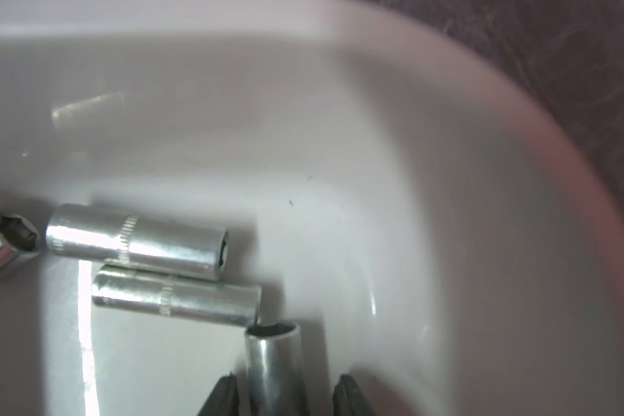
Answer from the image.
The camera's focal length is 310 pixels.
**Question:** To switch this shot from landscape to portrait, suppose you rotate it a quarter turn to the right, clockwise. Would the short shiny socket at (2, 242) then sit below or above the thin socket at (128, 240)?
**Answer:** above

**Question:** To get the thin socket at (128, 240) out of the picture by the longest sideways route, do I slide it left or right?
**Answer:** right

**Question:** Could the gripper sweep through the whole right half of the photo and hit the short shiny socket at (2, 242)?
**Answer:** no

